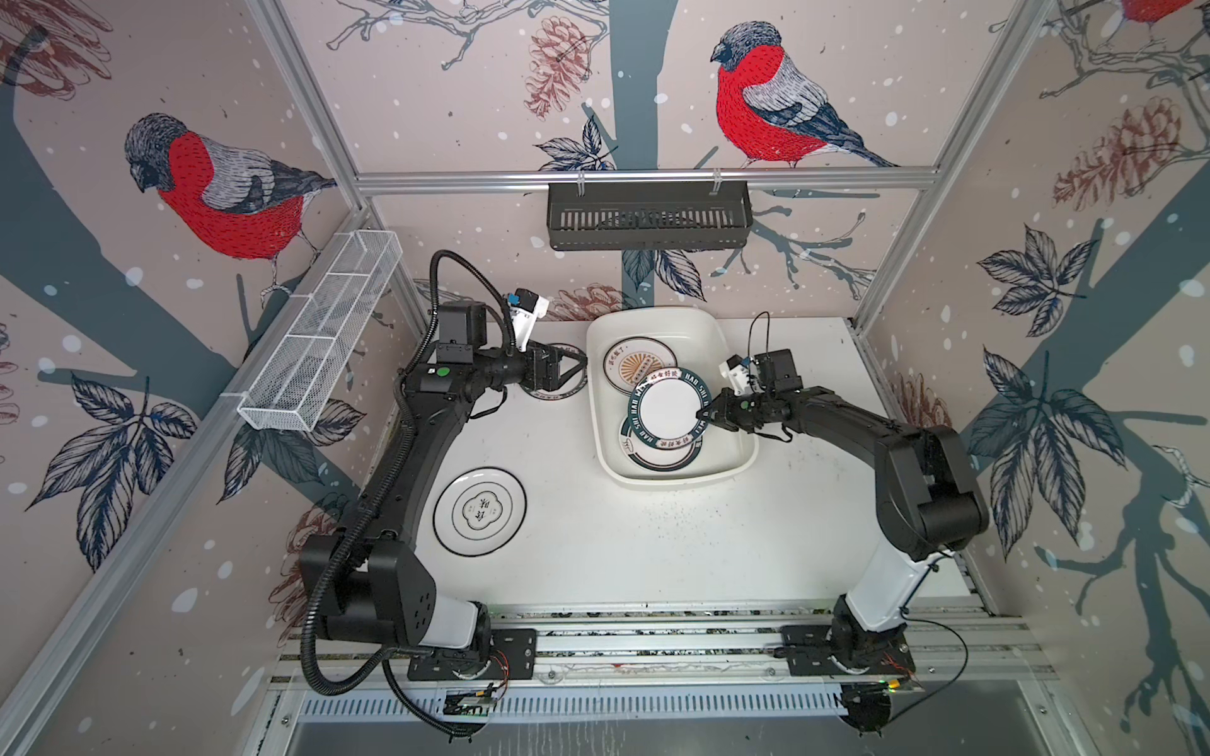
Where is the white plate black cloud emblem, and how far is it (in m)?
(479, 511), 0.903 m
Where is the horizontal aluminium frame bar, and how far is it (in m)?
(929, 184), 0.939 m
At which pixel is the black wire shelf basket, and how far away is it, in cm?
(581, 216), 95.5 cm
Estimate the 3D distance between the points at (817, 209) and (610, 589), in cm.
90.6
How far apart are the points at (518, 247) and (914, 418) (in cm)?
100.7
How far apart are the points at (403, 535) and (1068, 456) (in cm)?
90.4
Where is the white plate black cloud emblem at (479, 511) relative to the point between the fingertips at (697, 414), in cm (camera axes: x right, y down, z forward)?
-43.7, 18.6, -3.9
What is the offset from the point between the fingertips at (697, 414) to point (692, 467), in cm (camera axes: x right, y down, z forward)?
-0.9, 10.9, 0.7
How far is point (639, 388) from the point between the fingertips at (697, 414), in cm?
13.9
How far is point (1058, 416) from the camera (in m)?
0.690
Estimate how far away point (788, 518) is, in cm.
91.2
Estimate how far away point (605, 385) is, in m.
1.095
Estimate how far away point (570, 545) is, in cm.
86.5
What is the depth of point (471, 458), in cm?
98.0
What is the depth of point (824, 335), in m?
1.218
